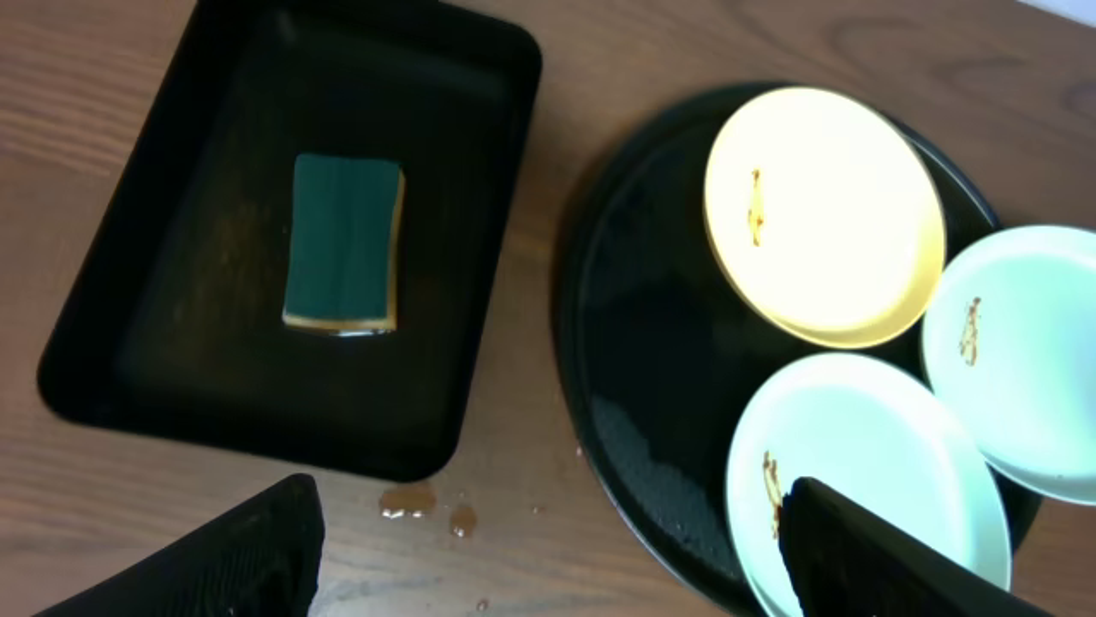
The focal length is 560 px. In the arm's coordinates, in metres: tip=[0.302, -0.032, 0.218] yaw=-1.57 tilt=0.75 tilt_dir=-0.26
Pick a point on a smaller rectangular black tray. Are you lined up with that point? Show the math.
Smaller rectangular black tray: pixel (172, 343)
Going straight down, the gripper lands at: (452, 470)
Gap right in the image ≈ -0.150 m
Gap up in the image ≈ 0.063 m
Image right, in the arm's axes = (cos(yaw), sin(yaw)) = (cos(-1.57), sin(-1.57)) = (0.001, -1.000)
Image up, in the arm's axes = (-sin(yaw), cos(yaw)) = (1.000, 0.001)
Move = gap right × image right + gap up × image up = -0.150 × (0.001, -1.000) + 0.063 × (1.000, 0.001) = (0.063, 0.150) m
Goal = tip + move = (0.302, -0.032) + (0.063, 0.150) = (0.365, 0.118) m
Distance to move = √(0.063² + 0.150²) = 0.163 m
Lined up (within 0.02 m)? 0.163 ≥ 0.02, so no
